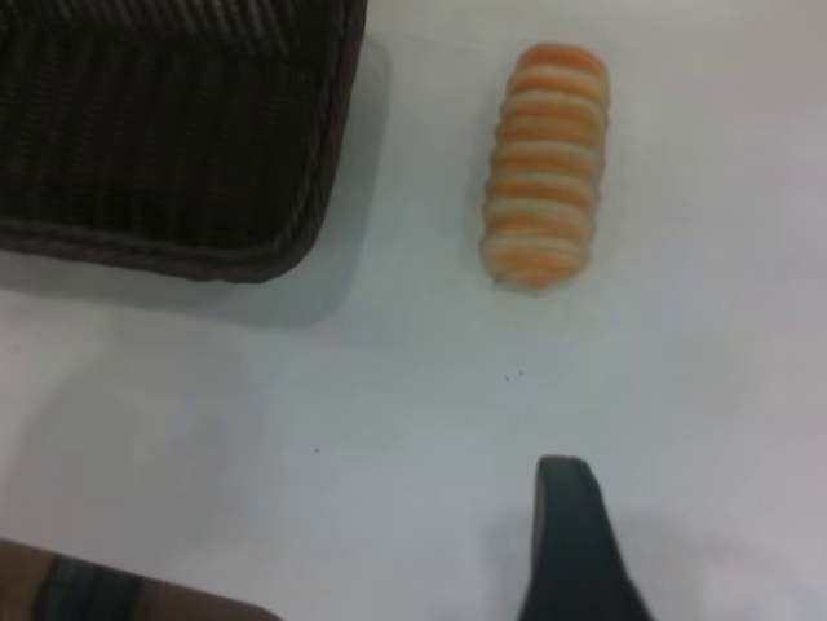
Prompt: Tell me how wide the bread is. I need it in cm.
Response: 6.3 cm.

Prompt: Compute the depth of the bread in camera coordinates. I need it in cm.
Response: 42.9 cm.

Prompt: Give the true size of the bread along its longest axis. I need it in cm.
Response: 14.4 cm.

